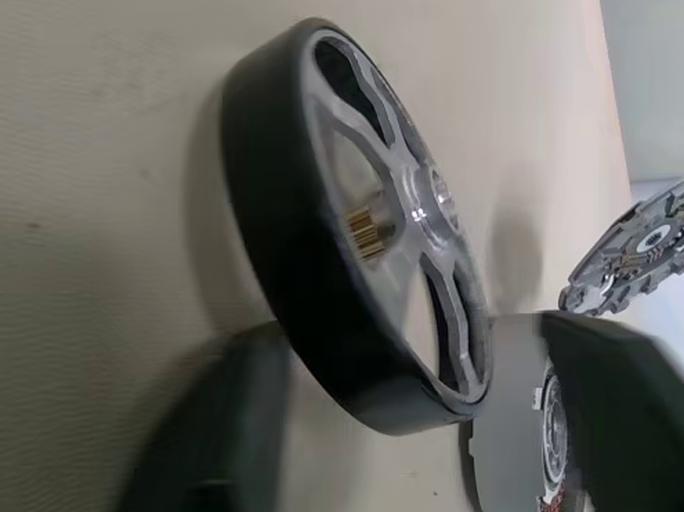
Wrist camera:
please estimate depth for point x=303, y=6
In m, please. approx. 0.127 m
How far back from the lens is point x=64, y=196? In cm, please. approx. 7.5 cm
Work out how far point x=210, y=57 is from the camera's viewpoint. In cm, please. approx. 10.0 cm
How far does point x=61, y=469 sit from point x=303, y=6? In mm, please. approx. 106 mm
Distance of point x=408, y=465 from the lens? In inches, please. approx. 6.0 in
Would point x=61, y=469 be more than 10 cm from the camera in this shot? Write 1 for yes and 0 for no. 0
